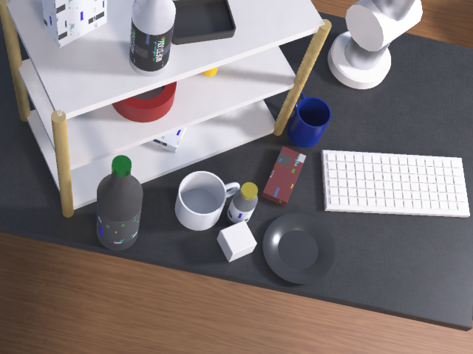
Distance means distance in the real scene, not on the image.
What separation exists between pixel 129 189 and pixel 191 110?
0.20 metres

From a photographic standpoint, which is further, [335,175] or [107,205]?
[335,175]

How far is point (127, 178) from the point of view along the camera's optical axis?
1.20 meters

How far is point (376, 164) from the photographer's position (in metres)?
1.58

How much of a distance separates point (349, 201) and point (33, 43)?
0.69m

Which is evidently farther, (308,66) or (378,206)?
(378,206)

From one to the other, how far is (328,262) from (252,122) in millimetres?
323

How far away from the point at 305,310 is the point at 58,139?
140.1 cm

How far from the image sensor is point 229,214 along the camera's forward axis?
146.6 centimetres

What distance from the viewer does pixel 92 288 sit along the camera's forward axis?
2.30 m

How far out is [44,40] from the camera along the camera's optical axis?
3.779 ft

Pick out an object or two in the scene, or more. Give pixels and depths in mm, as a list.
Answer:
- mug (202, 200): 1493 mm
- bottle (242, 203): 1396 mm

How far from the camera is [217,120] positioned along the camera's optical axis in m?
1.56

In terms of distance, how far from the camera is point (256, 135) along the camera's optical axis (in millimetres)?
1556

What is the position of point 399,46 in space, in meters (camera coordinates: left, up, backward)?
(-0.364, 0.292, -1.725)

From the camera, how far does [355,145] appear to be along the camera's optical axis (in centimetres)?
160.3

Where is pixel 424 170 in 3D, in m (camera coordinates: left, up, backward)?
(-0.386, 0.013, -1.585)
